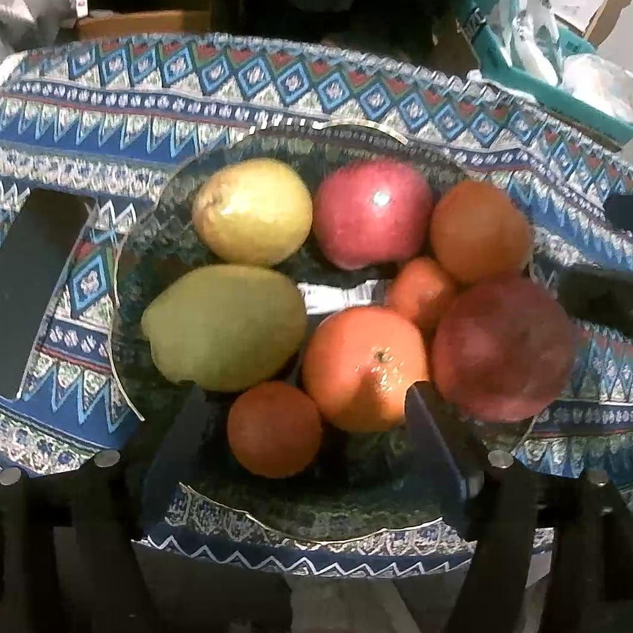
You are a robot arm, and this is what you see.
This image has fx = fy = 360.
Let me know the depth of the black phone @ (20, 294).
The camera is 7.8 inches from the black phone @ (20, 294).
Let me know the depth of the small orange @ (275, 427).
The camera is 6.0 inches from the small orange @ (275, 427).
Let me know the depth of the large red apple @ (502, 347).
The camera is 5.3 inches from the large red apple @ (502, 347).
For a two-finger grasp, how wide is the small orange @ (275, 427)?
I'd estimate 1.8 inches.
